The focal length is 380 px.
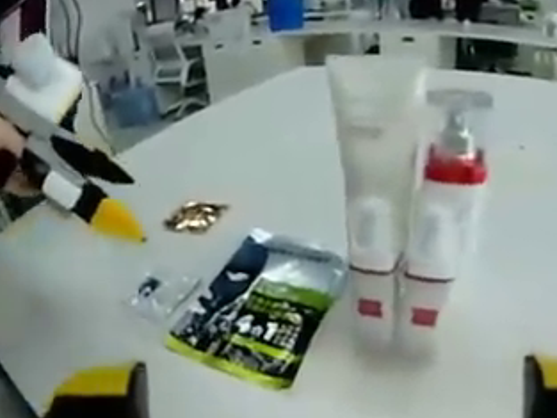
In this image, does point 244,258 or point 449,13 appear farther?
point 449,13

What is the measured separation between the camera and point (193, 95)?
3.561m

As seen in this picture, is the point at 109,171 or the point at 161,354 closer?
the point at 161,354

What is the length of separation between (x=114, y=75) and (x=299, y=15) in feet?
7.956

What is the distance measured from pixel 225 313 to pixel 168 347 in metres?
0.056

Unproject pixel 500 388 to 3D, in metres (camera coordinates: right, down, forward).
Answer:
(0.139, 0.120, 0.190)

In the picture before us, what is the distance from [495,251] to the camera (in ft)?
0.991

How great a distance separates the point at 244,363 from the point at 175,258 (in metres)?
0.161

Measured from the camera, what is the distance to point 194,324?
0.956 ft

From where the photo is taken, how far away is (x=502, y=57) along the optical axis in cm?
259.4

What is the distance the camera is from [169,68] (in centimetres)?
337.2

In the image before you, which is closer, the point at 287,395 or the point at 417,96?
the point at 417,96

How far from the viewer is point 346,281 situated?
30.7 cm

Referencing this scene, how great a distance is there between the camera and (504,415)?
173 mm

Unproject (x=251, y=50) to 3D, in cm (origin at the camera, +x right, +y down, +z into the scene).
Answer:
(-23.7, -122.9, 273.4)

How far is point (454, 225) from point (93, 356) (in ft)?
0.962

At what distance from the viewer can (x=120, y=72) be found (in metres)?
3.861
